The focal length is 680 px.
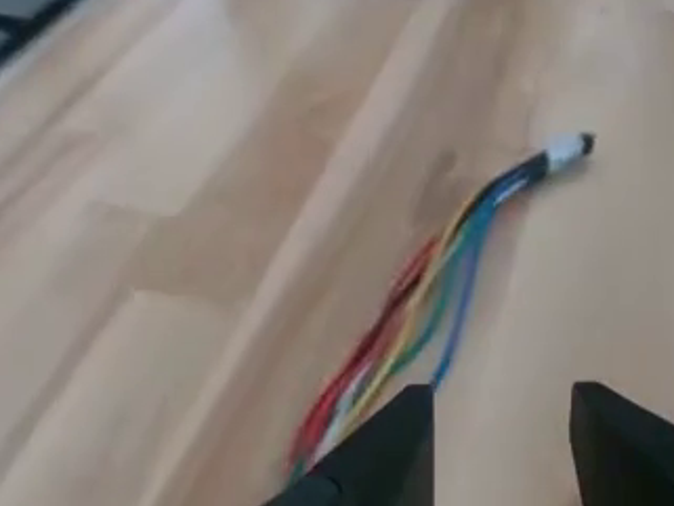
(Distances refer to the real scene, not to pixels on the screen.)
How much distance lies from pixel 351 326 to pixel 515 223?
0.259 feet

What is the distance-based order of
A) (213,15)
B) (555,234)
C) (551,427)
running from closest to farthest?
(551,427), (555,234), (213,15)

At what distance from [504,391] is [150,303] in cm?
13.1

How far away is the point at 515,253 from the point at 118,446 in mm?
152

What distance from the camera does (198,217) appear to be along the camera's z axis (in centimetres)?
28.7

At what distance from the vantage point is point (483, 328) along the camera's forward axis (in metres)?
0.233

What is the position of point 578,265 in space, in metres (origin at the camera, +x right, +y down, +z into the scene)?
(0.091, 0.005, 0.246)

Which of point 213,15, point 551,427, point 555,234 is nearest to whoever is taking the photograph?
point 551,427

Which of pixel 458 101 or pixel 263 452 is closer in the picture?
pixel 263 452

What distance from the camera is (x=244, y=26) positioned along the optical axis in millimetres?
382

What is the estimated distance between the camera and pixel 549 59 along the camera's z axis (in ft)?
1.103

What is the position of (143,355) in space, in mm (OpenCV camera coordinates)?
(-65, 36, 244)

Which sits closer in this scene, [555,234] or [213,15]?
[555,234]

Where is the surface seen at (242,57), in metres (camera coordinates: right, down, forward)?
(-0.046, -0.099, 0.362)

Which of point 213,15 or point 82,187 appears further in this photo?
point 213,15

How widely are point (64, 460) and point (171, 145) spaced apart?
0.150 m

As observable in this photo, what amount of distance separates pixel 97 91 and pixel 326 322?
0.616ft

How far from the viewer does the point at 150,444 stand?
0.722ft

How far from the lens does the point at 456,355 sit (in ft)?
0.745

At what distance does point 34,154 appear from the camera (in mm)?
325

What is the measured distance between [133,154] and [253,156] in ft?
0.175

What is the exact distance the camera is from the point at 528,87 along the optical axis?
323mm

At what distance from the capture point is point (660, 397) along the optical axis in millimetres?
205
